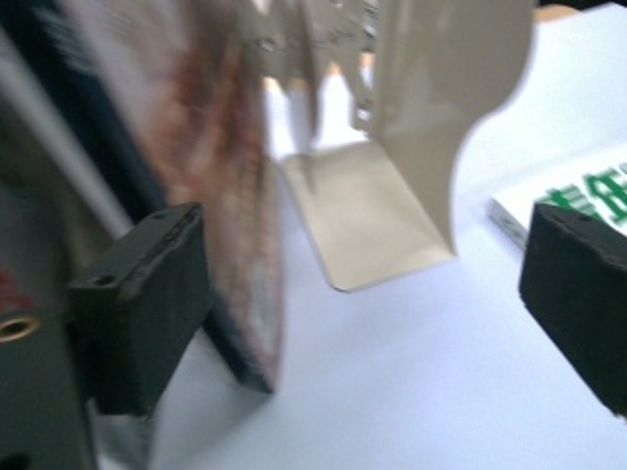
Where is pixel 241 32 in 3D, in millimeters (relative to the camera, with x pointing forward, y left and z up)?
(248, 41, 117)

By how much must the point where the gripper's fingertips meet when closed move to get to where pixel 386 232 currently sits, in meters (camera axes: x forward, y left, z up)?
(0.183, -0.035, 0.004)

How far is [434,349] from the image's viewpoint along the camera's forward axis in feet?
0.778

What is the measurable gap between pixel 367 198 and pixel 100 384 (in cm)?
26.0

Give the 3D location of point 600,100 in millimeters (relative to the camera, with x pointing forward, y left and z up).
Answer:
(392, -278, 130)

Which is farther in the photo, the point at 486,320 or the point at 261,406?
the point at 486,320

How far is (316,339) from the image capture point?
0.804ft

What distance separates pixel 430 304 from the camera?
0.256 metres

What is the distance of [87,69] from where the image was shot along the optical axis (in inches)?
3.82

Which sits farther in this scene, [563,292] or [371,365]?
[371,365]

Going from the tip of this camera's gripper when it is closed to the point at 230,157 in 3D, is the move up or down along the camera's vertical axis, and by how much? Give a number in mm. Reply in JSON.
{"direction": "up", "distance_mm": 36}

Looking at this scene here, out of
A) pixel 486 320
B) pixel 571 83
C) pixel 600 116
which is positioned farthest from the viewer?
pixel 571 83

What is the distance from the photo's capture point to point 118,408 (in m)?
0.075

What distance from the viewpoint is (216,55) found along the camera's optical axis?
7.53 inches

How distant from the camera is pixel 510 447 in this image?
203 millimetres

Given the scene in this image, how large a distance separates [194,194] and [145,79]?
1.52 inches

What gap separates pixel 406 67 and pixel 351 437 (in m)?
0.229

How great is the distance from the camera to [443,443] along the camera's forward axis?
0.206 metres

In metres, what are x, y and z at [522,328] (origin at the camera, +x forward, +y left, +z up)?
(0.243, -0.123, -0.055)

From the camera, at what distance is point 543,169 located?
0.332 metres

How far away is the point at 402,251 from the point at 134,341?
0.229 meters

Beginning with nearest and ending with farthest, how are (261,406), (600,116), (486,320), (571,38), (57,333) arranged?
(57,333), (261,406), (486,320), (600,116), (571,38)

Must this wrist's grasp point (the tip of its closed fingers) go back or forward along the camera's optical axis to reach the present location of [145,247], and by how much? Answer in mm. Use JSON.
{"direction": "back", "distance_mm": 30}

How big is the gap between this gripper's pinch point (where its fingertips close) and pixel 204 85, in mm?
103

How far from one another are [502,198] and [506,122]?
0.400ft

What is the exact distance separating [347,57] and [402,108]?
0.054 metres
